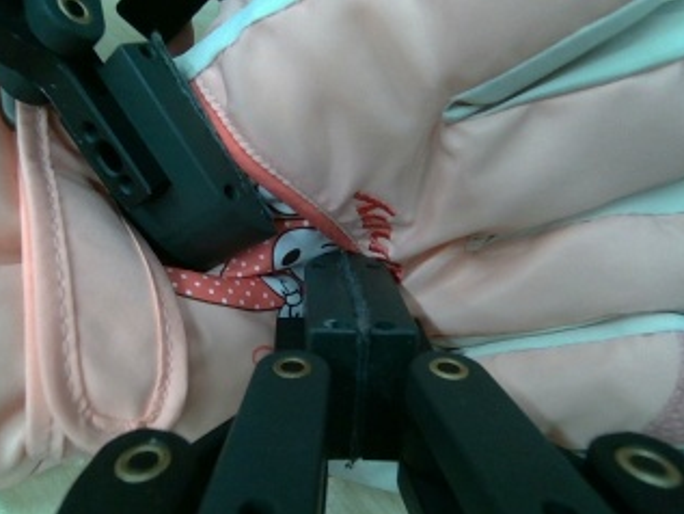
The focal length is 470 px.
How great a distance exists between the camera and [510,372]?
106mm

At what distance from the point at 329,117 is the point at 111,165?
2.04 inches

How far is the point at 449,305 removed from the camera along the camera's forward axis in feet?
0.377

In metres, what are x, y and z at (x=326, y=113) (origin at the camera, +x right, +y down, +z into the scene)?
(-0.004, -0.035, 0.114)

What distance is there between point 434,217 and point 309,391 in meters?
0.061

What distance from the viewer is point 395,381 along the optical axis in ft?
0.256

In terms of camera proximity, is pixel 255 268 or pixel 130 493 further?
pixel 255 268

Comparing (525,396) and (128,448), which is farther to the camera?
(525,396)

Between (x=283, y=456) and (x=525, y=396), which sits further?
(x=525, y=396)

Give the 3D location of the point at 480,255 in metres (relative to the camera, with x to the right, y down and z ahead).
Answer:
(0.034, 0.000, 0.120)

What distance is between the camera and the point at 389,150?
12.1cm

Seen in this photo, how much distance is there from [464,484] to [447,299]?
0.212ft

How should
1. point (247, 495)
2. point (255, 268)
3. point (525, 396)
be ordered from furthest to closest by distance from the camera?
1. point (255, 268)
2. point (525, 396)
3. point (247, 495)

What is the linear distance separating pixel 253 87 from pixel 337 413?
0.078 m

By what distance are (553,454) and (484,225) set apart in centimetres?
6.2

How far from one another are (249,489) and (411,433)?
3.4 cm

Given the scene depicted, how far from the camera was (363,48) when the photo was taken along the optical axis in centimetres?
10.8

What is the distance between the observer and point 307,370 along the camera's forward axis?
68 millimetres

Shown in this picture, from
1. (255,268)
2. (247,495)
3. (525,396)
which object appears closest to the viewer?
(247,495)

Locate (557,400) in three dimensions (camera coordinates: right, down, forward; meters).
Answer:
(0.044, 0.030, 0.102)

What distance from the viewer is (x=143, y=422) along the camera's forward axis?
8.5 centimetres

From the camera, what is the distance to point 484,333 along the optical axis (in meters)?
0.117

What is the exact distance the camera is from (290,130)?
0.115 meters
